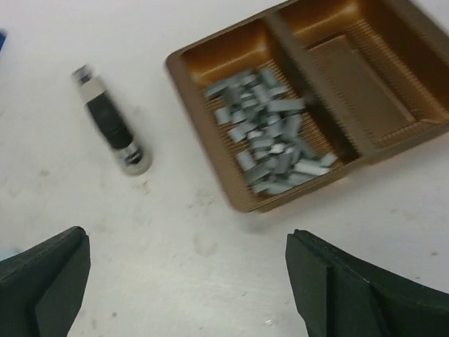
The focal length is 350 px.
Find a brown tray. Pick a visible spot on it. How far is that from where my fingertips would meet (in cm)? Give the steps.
Where the fingertips would meet: pixel (187, 234), depth ≈ 14.9 cm
Brown tray: pixel (389, 83), depth ≈ 35.5 cm
Ahead = object depth − fingertip depth = 35.5 − 14.9 = 20.6 cm
Right of the fingertips ≈ 20.3 cm
Down from the fingertips ≈ -12.9 cm
Straight-line distance = √(ahead² + right² + down²) = √(20.6² + 20.3² + (-12.9)²) = 31.7 cm
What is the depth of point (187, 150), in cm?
37.5
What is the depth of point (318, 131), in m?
0.342
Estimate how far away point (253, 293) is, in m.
0.304
